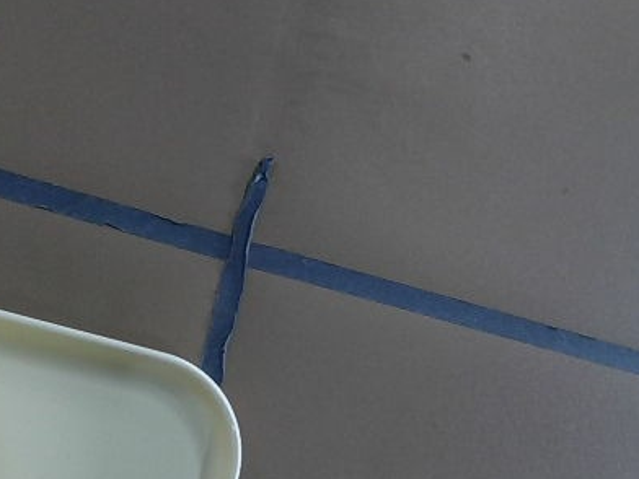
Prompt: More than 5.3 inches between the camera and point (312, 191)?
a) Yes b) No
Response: a

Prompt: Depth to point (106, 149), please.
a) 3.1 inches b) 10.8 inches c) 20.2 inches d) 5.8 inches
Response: b

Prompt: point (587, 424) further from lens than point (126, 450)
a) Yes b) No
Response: a

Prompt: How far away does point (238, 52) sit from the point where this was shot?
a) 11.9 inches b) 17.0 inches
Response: a

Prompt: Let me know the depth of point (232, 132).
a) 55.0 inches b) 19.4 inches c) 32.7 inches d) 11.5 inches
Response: d

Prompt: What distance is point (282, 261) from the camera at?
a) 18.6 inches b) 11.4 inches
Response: b

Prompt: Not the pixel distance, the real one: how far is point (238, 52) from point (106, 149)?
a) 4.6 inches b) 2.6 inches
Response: b

